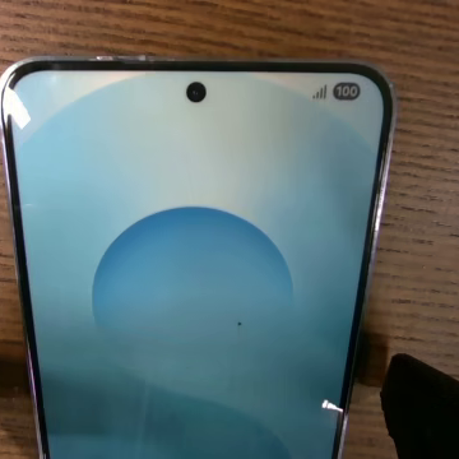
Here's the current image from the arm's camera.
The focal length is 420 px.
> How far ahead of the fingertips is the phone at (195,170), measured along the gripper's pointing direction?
0.3 inches.
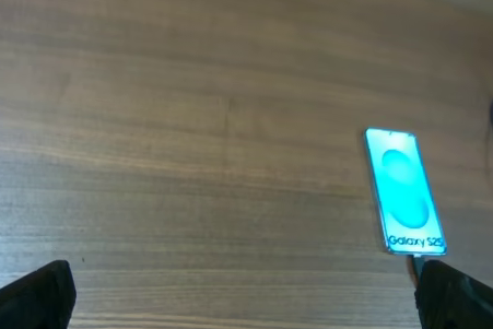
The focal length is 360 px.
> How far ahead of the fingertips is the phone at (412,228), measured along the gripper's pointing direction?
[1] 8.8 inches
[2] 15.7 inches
1
